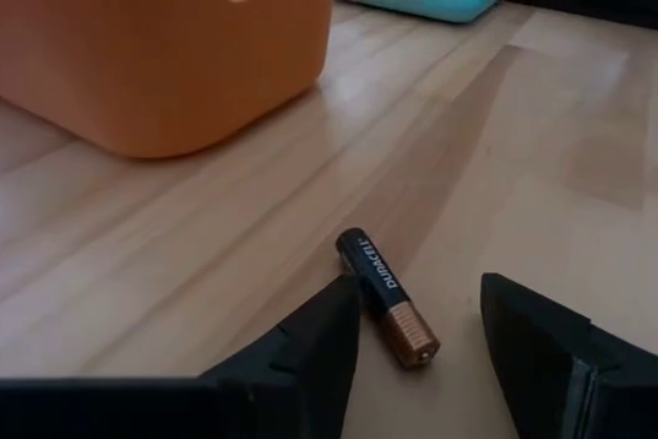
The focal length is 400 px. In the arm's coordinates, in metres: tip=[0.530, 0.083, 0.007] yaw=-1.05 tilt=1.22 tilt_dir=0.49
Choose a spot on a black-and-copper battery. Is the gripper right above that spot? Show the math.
Black-and-copper battery: pixel (387, 298)
Where the gripper would land: (412, 298)
Offset right in the image ≈ -0.008 m
Offset up in the image ≈ -0.007 m
Image right, in the arm's axes = (cos(yaw), sin(yaw)) = (cos(-1.05), sin(-1.05)) = (0.498, -0.867)
Image up, in the arm's axes = (-sin(yaw), cos(yaw)) = (0.867, 0.498)
Move = offset right × image right + offset up × image up = -0.008 × (0.498, -0.867) + (-0.007) × (0.867, 0.498) = (-0.010, 0.003) m
Goal = tip + move = (0.530, 0.083) + (-0.010, 0.003) = (0.520, 0.086) m
Distance to move = √((-0.010)² + 0.003²) = 0.010 m
Lined up (within 0.02 m)? 0.010 < 0.02, so yes
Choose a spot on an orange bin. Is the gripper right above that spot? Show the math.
Orange bin: pixel (155, 61)
Where the gripper would land: (412, 298)
Offset right in the image ≈ -0.082 m
Offset up in the image ≈ 0.053 m
Image right, in the arm's axes = (cos(yaw), sin(yaw)) = (cos(-1.05), sin(-1.05)) = (0.498, -0.867)
Image up, in the arm's axes = (-sin(yaw), cos(yaw)) = (0.867, 0.498)
Move = offset right × image right + offset up × image up = -0.082 × (0.498, -0.867) + 0.053 × (0.867, 0.498) = (0.005, 0.097) m
Goal = tip + move = (0.530, 0.083) + (0.005, 0.097) = (0.535, 0.180) m
Distance to move = √(0.005² + 0.097²) = 0.097 m
Lined up (within 0.02 m)? 0.097 ≥ 0.02, so no
